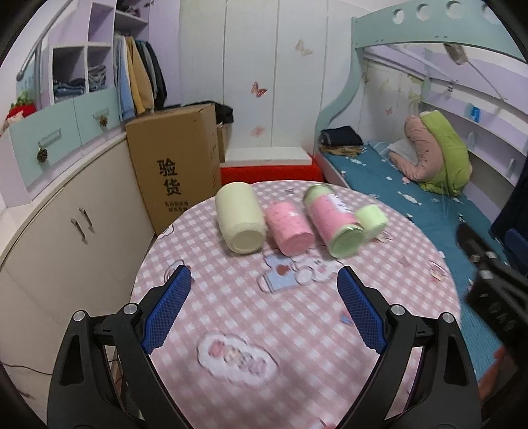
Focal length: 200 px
<question>In this image, would the small green cup @ x=371, y=219 be right or left of the pink checked cloth @ x=264, y=317? Return JSON.</question>
<answer>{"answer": "right"}</answer>
<question>Which way, up or down in the image, would the small green cup @ x=371, y=219 have to slide to end up at the pink checked cloth @ x=264, y=317? Return JSON.</question>
<answer>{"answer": "down"}</answer>
<question>With respect to the image's vertical axis, is the pink cup @ x=289, y=228 displaced down or up from the pink checked cloth @ x=264, y=317? Return JSON.</question>
<answer>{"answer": "up"}</answer>
<question>Which direction, right or left, gets the cardboard box @ x=175, y=165 over to the pink cup @ x=289, y=228? Return JSON.</question>
<answer>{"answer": "right"}</answer>
<question>Can you tell me if the pink cup @ x=289, y=228 is narrow enough for a gripper that opens to 10 cm? Return JSON.</question>
<answer>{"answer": true}</answer>
<question>Compared to the pink checked cloth @ x=264, y=317, is the cardboard box @ x=175, y=165 down or up on screen? Return JSON.</question>
<answer>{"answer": "up"}</answer>
